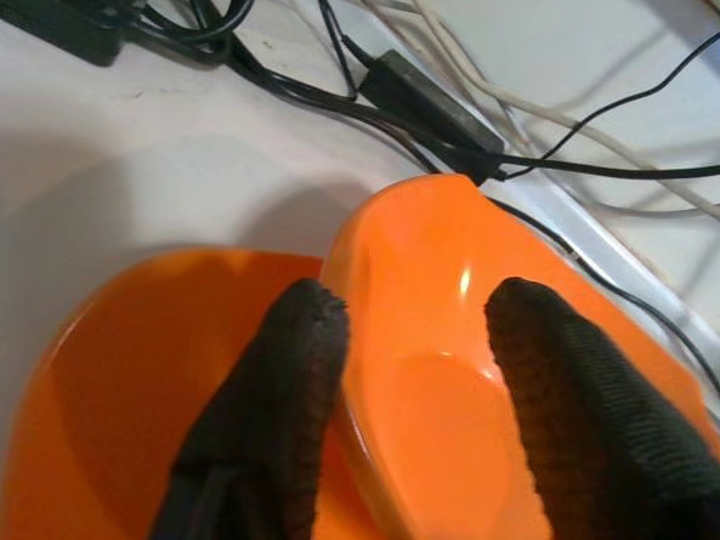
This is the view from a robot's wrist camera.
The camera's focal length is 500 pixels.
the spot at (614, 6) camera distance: 37 cm
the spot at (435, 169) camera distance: 37 cm
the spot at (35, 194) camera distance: 17 cm
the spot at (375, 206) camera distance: 16 cm
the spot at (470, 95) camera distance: 42 cm
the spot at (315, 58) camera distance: 36 cm
